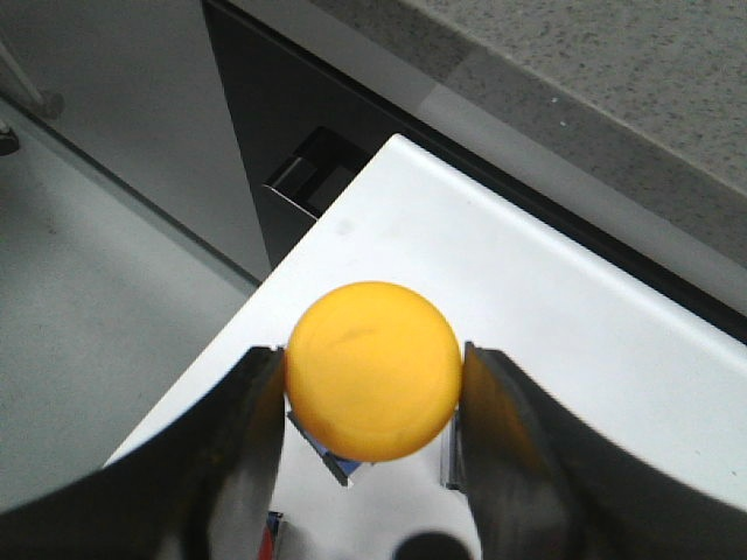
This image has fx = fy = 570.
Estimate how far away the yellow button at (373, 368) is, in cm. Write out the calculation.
True size ≈ 3.8 cm
Endpoints: (373, 282), (373, 461)
Size in the image = 461 - 282 = 179 px
Distance from the camera = focal length × true size / size in the image = 570 × 3.8 / 179 = 12.1 cm
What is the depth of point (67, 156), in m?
1.173
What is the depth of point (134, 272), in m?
1.084
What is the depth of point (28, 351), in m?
1.018
